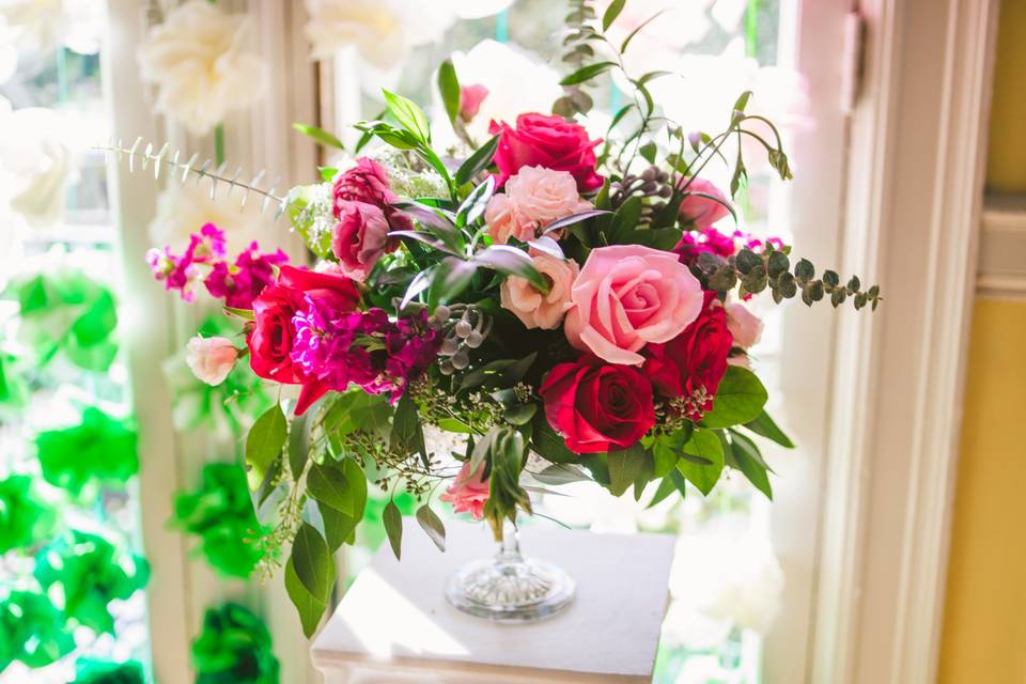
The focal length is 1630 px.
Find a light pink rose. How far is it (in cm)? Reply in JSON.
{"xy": [631, 301], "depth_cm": 115.2}
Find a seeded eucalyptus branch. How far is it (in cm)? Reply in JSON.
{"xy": [779, 279], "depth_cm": 121.3}
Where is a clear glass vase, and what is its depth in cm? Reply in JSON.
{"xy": [510, 586], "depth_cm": 141.6}
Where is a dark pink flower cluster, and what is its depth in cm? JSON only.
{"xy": [361, 347], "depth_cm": 117.6}
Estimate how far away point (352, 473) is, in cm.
127.8
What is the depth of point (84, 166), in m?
1.65
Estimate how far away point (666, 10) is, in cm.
155.9
